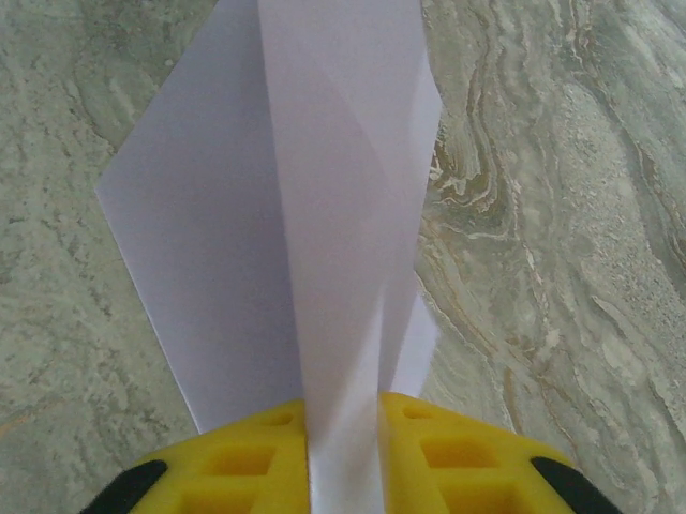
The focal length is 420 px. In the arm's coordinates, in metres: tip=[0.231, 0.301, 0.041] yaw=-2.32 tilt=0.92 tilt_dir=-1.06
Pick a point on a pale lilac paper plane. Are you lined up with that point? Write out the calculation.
Pale lilac paper plane: at (261, 197)
Going straight down, the gripper lands at: (348, 415)
Error right in the picture ≈ -0.020 m
Error up in the picture ≈ 0.064 m
Picture right, in the arm's axes = (cos(yaw), sin(yaw)) = (cos(-2.32), sin(-2.32)) = (-0.681, -0.732)
Picture up, in the arm's axes = (-sin(yaw), cos(yaw)) = (0.732, -0.681)
Move = error right × picture right + error up × picture up = -0.020 × (-0.681, -0.732) + 0.064 × (0.732, -0.681) = (0.060, -0.029) m
Goal = tip + move = (0.231, 0.301) + (0.060, -0.029) = (0.291, 0.272) m
Distance to move = √(0.060² + (-0.029)²) = 0.067 m
Lined up (within 0.02 m)? 0.067 ≥ 0.02, so no
